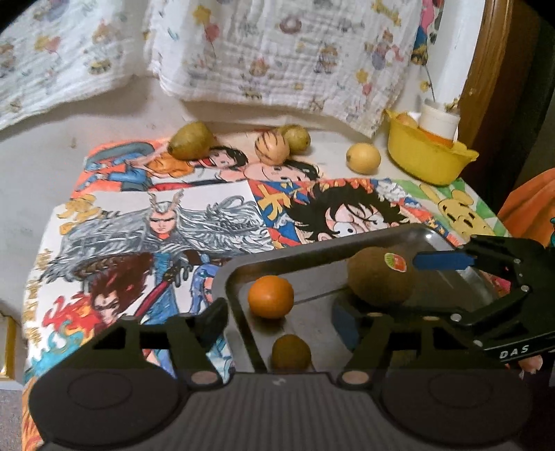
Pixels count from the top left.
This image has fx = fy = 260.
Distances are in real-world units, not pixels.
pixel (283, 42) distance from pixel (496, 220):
21.4 inches
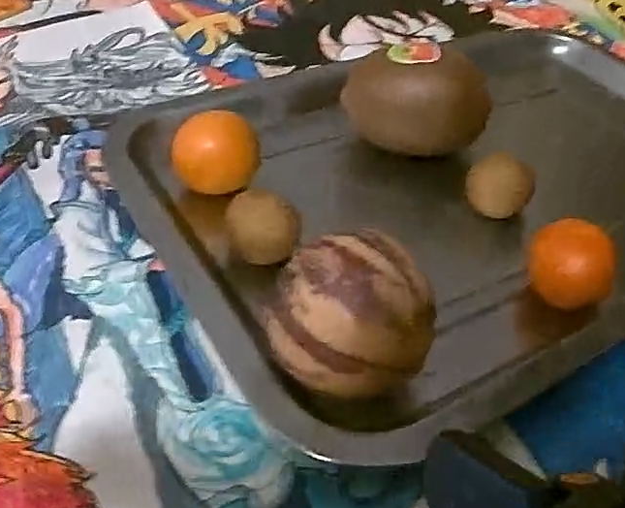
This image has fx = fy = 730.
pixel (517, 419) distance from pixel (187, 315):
4.5 inches
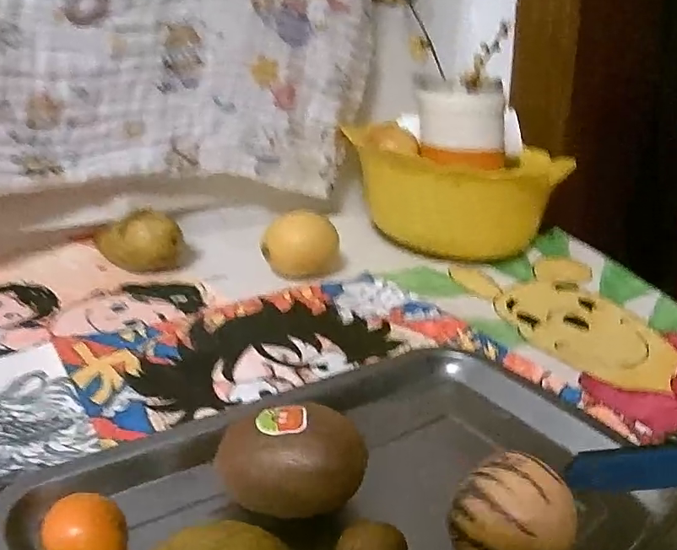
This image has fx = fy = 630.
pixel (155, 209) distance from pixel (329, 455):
14.1 inches
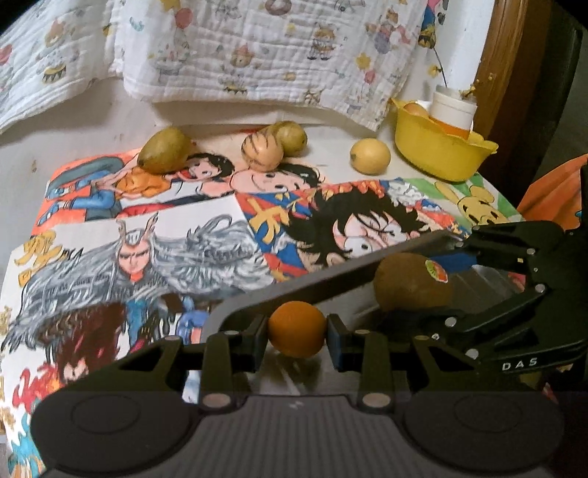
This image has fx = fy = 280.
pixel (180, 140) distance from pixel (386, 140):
16.3 inches
